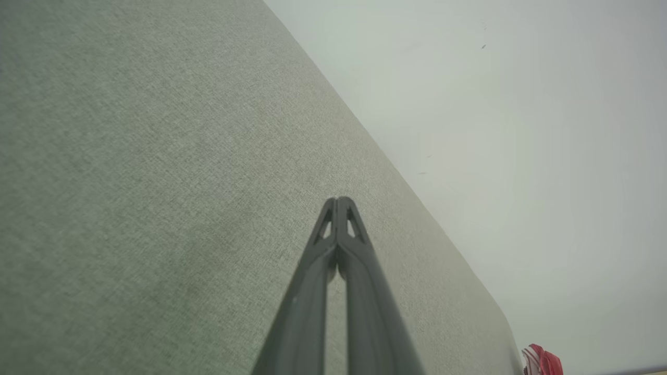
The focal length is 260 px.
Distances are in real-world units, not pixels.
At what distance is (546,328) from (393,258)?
1.058 metres

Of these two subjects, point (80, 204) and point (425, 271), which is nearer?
point (80, 204)

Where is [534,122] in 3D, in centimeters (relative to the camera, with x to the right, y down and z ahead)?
(44.0, -16.6, 53.8)

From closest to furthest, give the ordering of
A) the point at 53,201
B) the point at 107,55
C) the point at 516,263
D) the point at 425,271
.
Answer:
the point at 53,201
the point at 107,55
the point at 425,271
the point at 516,263

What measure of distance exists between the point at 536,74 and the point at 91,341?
0.711m

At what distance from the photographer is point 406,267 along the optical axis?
0.300 m

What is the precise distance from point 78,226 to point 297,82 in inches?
10.50

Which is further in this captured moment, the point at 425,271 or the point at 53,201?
the point at 425,271

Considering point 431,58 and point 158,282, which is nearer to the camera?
point 158,282

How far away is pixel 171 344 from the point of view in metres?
0.118

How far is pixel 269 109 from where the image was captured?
239mm

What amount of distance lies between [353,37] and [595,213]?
749mm

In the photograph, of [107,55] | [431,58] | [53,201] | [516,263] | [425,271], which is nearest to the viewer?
[53,201]

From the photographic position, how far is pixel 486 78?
0.512 meters

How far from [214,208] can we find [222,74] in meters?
0.127

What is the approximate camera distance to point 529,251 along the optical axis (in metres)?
0.731

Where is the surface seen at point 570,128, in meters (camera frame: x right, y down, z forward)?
(0.518, -0.152, 0.529)

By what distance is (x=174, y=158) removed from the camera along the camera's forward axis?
153mm

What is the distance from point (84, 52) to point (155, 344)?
169 mm

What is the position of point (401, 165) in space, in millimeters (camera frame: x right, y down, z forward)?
(177, -84, 659)

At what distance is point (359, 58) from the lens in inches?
21.09

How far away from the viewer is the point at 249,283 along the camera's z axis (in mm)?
156

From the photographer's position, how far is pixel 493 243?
0.741 m
